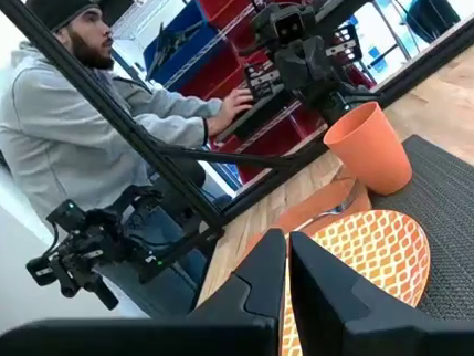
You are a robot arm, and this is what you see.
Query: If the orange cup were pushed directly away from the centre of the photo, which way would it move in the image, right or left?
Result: Right.
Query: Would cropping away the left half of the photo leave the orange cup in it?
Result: Yes.
